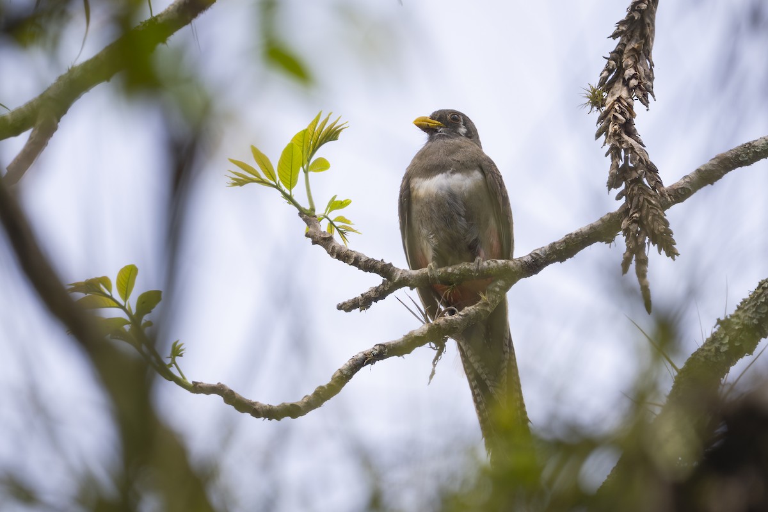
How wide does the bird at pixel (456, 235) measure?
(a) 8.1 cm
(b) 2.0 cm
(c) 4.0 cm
a
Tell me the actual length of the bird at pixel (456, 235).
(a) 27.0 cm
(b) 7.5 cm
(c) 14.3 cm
a
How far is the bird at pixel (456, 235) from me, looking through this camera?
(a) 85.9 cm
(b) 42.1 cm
a
